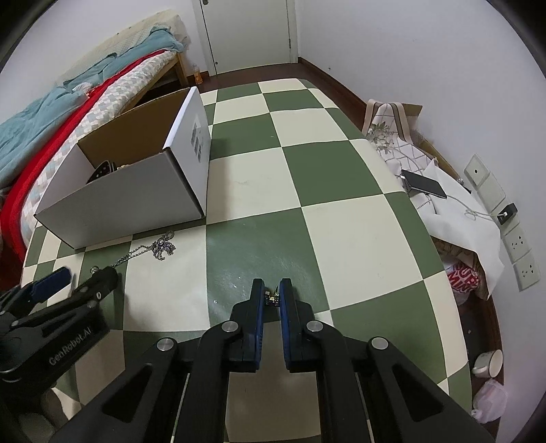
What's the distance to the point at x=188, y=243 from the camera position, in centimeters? 15.5 cm
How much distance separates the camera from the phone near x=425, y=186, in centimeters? 46.5 cm
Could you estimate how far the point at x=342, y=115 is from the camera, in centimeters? 23.7 cm
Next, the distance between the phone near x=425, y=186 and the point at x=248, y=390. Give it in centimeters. 61.7 cm
